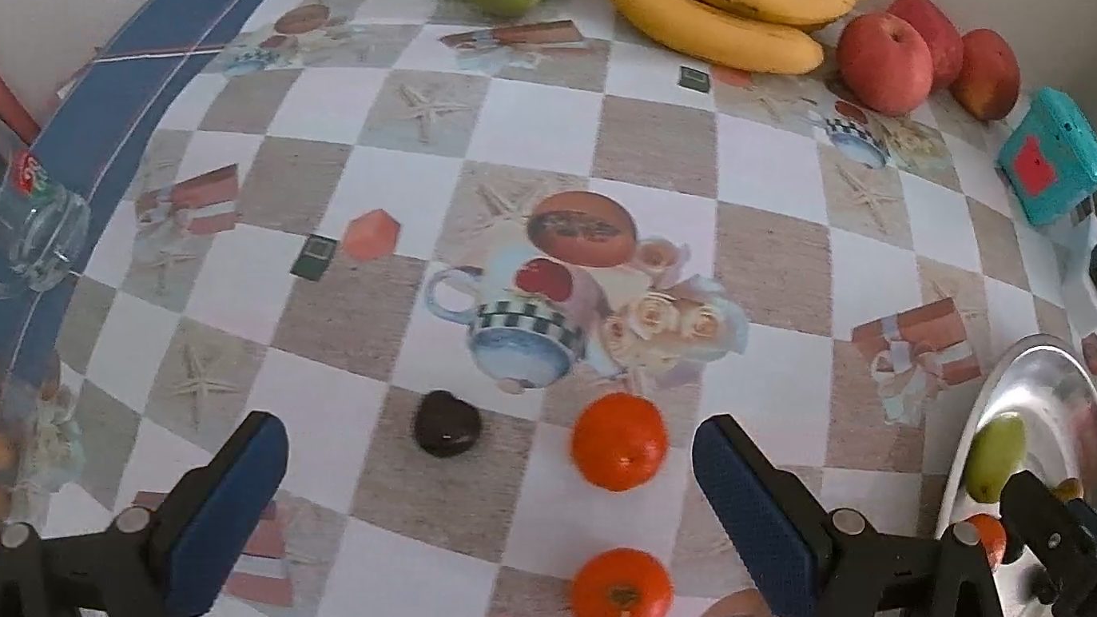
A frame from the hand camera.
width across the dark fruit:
0.027 metres
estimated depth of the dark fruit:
0.183 metres
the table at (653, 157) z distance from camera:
0.248 metres
